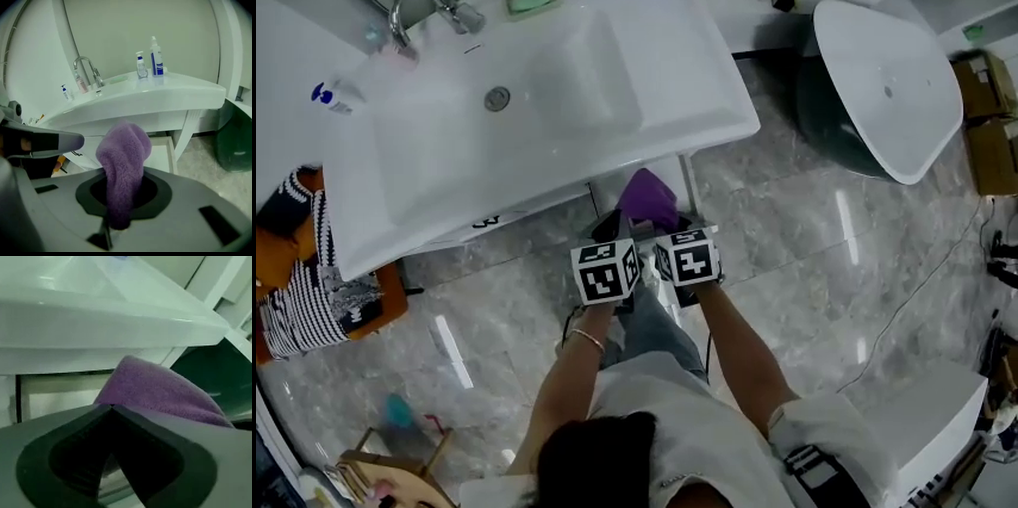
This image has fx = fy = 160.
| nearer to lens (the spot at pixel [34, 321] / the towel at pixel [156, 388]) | The spot at pixel [34, 321]. |
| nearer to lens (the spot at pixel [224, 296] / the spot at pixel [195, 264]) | The spot at pixel [195, 264]. |
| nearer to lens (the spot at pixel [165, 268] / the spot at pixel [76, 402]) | The spot at pixel [76, 402]. |
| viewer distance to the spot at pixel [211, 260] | 914 mm. |
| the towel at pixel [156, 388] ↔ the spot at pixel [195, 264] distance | 1267 mm. |
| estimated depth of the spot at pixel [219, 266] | 889 mm. |
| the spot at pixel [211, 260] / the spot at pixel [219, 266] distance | 84 mm. |
